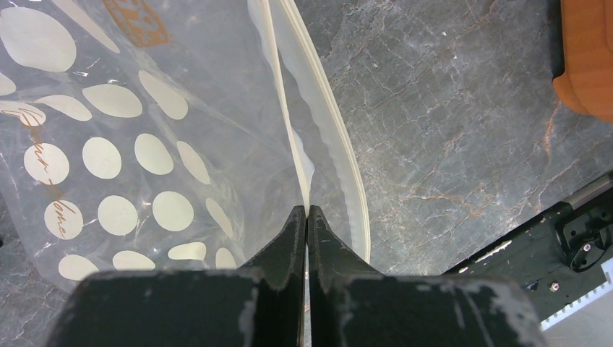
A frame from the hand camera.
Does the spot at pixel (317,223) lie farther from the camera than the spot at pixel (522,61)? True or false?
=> false
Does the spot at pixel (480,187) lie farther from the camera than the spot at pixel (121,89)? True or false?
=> true
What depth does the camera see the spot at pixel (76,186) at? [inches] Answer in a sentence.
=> The scene depth at the spot at pixel (76,186) is 11.1 inches.
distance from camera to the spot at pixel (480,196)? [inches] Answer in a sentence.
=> The scene depth at the spot at pixel (480,196) is 12.7 inches.
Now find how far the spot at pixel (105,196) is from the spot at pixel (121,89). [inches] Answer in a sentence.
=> Between the spot at pixel (121,89) and the spot at pixel (105,196), the distance is 3.9 inches.
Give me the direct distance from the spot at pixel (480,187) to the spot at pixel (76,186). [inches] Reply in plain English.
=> Straight-line distance, the spot at pixel (480,187) to the spot at pixel (76,186): 15.4 inches.
